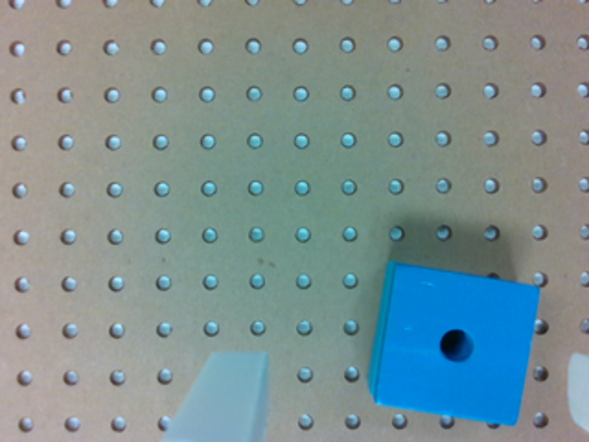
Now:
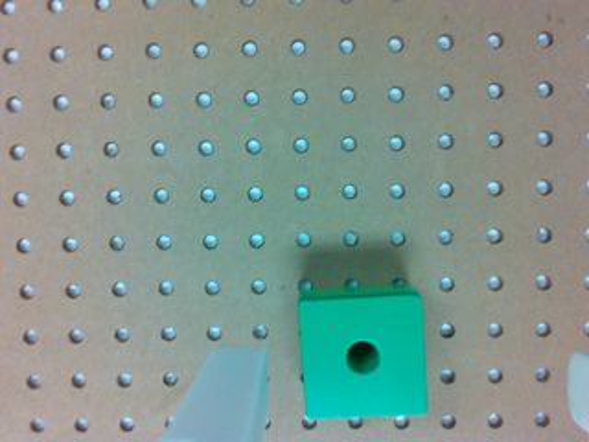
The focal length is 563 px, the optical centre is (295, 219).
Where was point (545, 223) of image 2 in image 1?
out of view
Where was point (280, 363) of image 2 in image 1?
out of view
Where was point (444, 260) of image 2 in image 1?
out of view
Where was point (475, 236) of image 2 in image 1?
out of view
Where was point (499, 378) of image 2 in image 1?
out of view
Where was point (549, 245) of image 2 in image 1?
out of view
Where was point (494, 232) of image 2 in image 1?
out of view
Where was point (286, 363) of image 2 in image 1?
out of view
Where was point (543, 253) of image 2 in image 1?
out of view
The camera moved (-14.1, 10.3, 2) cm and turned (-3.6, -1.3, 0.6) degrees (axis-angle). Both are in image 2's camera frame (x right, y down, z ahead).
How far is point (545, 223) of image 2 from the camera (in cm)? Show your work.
Match in image 1: out of view, so can't triangulate
Depth by eye ≈ 29.6 cm
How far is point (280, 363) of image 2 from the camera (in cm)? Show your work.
Match in image 1: out of view, so can't triangulate
Depth by eye ≈ 30.7 cm
